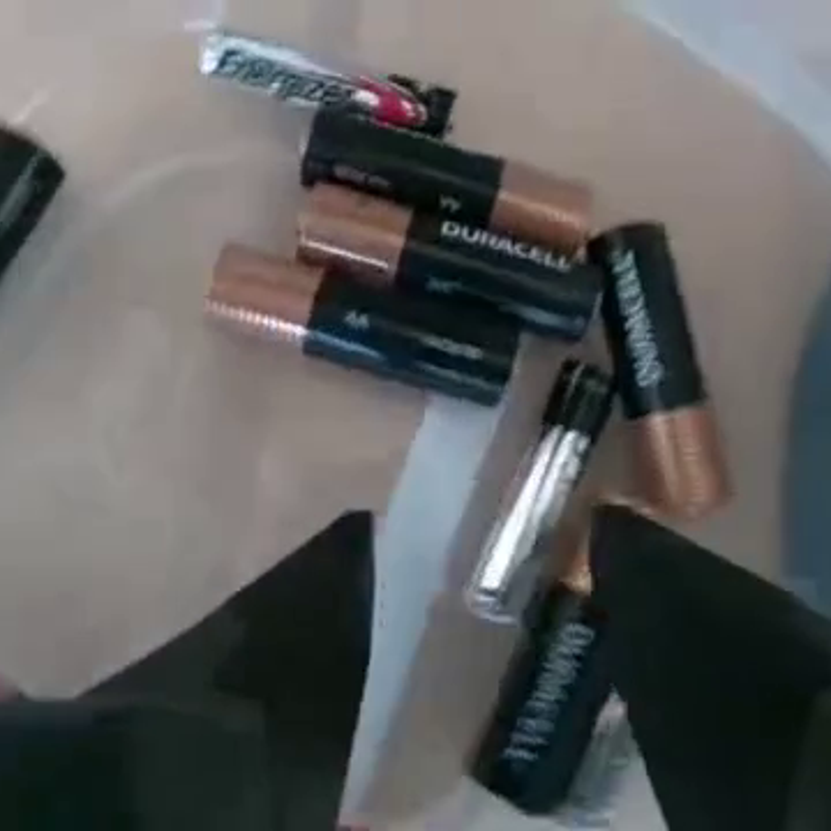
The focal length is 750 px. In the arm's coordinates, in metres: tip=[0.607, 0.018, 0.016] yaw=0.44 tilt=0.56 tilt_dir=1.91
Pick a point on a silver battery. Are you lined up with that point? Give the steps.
Silver battery: pixel (538, 490)
Where the gripper would land: (479, 549)
Error right in the image ≈ 0.010 m
Error up in the image ≈ 0.009 m
Image right, in the arm's axes = (cos(yaw), sin(yaw)) = (cos(0.44), sin(0.44)) = (0.905, 0.426)
Image up, in the arm's axes = (-sin(yaw), cos(yaw)) = (-0.426, 0.905)
Move = error right × image right + error up × image up = 0.010 × (0.905, 0.426) + 0.009 × (-0.426, 0.905) = (0.005, 0.012) m
New position = tip + move = (0.607, 0.018) + (0.005, 0.012) = (0.612, 0.030) m
Distance to move = √(0.005² + 0.012²) = 0.013 m
Lined up (within 0.02 m)? 0.013 < 0.02, so yes
